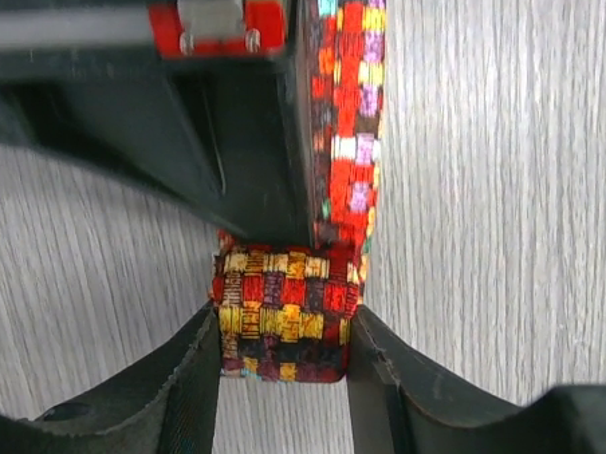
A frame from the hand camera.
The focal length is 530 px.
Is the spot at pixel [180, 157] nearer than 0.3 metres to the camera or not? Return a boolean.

true

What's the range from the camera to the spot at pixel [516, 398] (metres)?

That's 0.186 metres.

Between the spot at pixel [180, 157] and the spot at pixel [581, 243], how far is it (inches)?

About 5.2 inches apart.

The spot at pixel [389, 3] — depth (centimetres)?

Close to 15.7 centimetres.

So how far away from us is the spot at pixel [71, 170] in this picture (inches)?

Roughly 6.5 inches from the viewpoint.

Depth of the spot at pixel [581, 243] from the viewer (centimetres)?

Roughly 17.4 centimetres.

